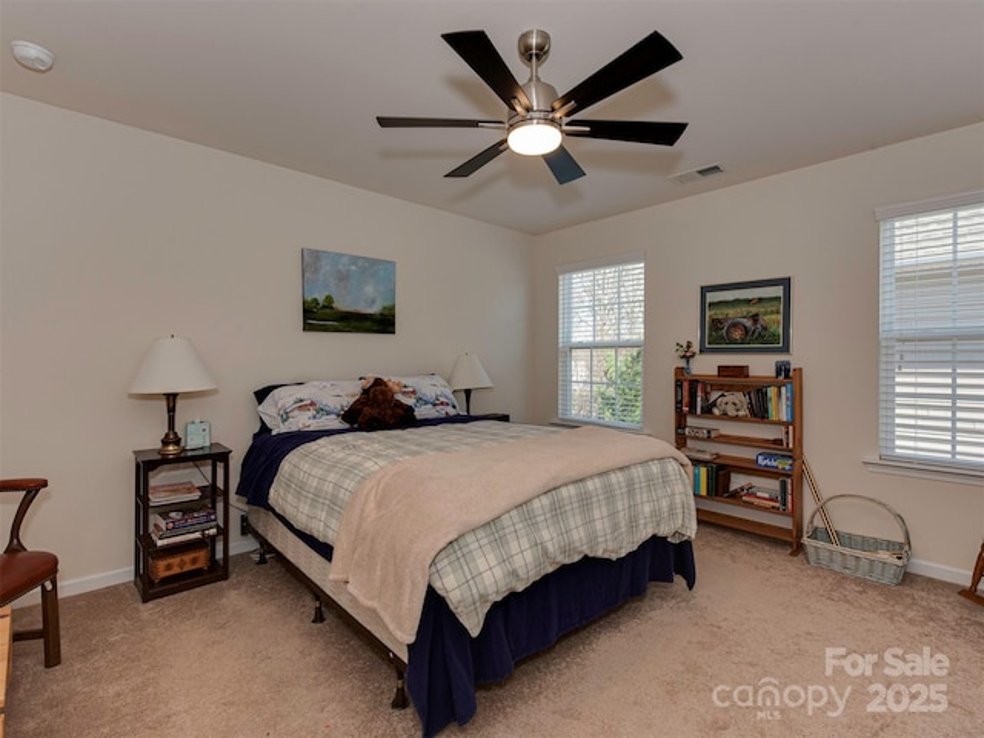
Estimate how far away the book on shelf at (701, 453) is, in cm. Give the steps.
Edges: (680, 451), (717, 457)
Physical size ≈ 29.0 cm
Apparent size = √((717 - 680)² + (457 - 451)²) = 37 px
Focal length ≈ 490 px
Depth = focal length · physical size / apparent size = 490 · 29.0 / 37 = 384.1 cm
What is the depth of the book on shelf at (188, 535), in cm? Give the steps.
Edges: (152, 540), (217, 533)
Physical size ≈ 36.3 cm
Apparent size = √((217 - 152)² + (540 - 533)²) = 65 px
Depth = focal length · physical size / apparent size = 490 · 36.3 / 65 = 273.6 cm
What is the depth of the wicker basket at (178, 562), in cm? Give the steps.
Edges: (146, 569), (210, 552)
Physical size ≈ 37.0 cm
Apparent size = √((210 - 146)² + (569 - 552)²) = 66 px
Depth = focal length · physical size / apparent size = 490 · 37.0 / 66 = 274.7 cm
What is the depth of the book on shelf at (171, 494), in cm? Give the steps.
Edges: (148, 495), (200, 490)
Physical size ≈ 29.8 cm
Apparent size = √((200 - 148)² + (495 - 490)²) = 52 px
Depth = focal length · physical size / apparent size = 490 · 29.8 / 52 = 280.8 cm
